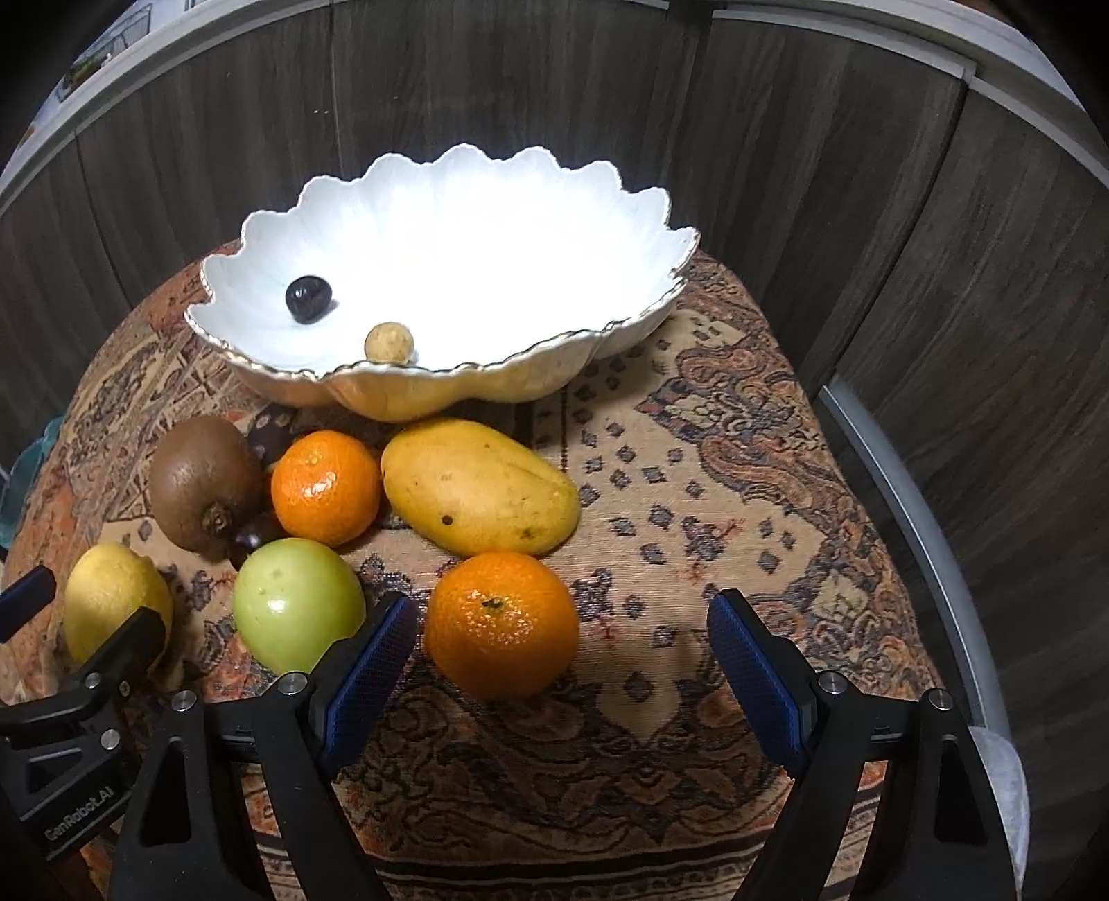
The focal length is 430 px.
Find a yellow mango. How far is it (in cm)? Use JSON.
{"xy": [479, 486], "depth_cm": 14.0}
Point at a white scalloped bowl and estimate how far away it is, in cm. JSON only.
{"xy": [610, 278], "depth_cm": 23.3}
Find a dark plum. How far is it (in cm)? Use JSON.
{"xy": [309, 299], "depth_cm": 20.6}
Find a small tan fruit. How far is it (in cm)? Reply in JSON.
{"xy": [390, 342], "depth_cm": 18.3}
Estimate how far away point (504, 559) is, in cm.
12.4
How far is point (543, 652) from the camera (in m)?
0.112
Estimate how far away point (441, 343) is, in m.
0.218
